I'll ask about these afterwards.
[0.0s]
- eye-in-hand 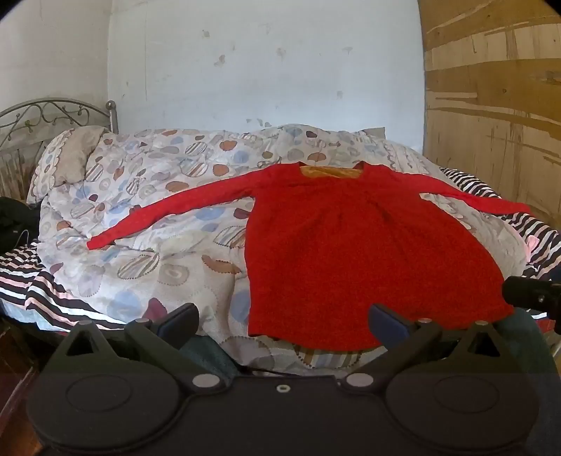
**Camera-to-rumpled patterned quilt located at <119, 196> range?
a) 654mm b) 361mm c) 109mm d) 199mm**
a

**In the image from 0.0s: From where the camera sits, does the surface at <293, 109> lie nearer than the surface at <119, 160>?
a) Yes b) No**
b

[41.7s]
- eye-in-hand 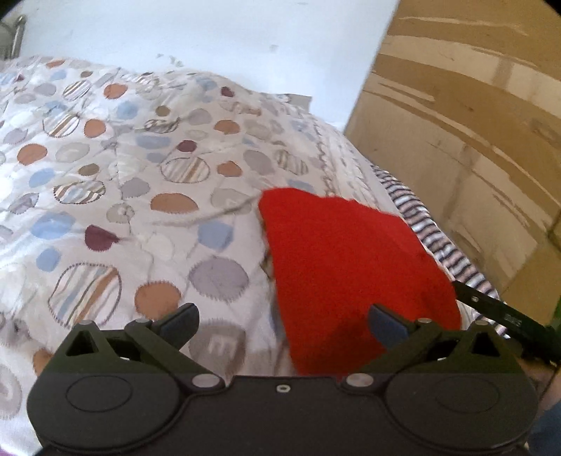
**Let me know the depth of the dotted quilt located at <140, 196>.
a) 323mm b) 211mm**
a

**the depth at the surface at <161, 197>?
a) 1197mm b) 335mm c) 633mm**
b

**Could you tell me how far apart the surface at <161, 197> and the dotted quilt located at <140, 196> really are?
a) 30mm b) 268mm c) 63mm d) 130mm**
a

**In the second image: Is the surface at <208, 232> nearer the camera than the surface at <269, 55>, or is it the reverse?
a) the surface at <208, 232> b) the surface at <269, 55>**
a

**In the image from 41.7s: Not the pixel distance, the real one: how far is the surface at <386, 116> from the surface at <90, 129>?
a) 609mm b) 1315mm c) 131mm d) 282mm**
b

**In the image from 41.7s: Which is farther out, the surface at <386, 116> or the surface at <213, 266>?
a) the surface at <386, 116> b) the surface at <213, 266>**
a

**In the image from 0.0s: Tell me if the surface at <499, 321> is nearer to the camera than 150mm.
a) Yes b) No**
b

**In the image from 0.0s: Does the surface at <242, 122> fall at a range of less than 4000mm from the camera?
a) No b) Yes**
b

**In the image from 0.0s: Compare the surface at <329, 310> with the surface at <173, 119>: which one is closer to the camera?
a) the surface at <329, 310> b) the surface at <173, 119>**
a

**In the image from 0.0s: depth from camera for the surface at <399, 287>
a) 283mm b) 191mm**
a

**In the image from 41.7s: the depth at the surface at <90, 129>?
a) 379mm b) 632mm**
a

